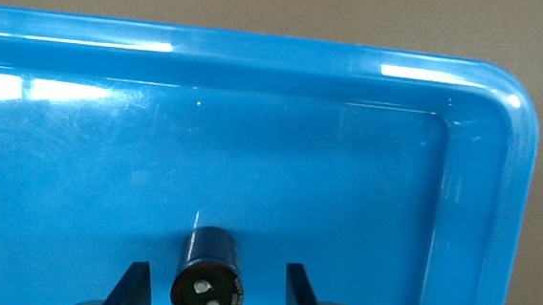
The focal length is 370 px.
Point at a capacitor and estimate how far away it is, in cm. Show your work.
Pixel: (206, 277)
Endpoints: (175, 278), (241, 278)
Size in the image = 241 - 175 = 66 px
True size ~ 2.7 cm
Distance from the camera = focal length * true size / size in the image = 370 * 2.7 / 66 = 15.1 cm
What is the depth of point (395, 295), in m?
0.208
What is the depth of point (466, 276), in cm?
18.6
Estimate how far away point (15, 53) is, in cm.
16.4
